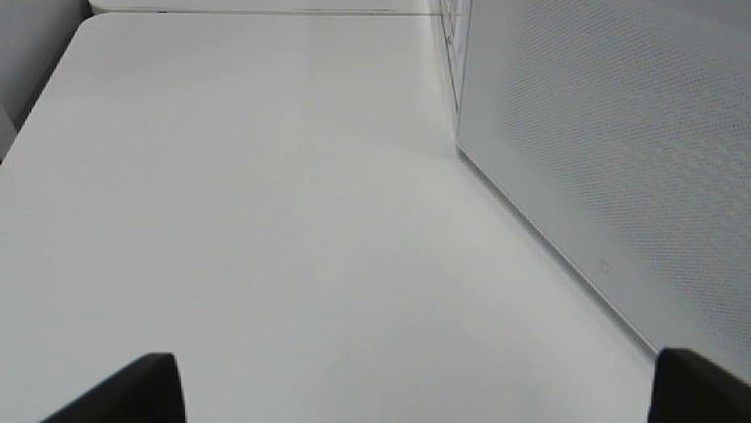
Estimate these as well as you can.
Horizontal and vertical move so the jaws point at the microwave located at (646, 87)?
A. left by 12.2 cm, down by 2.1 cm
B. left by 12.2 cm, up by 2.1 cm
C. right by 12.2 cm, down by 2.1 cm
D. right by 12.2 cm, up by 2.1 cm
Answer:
D.
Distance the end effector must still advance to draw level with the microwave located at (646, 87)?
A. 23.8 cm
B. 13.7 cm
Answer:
A.
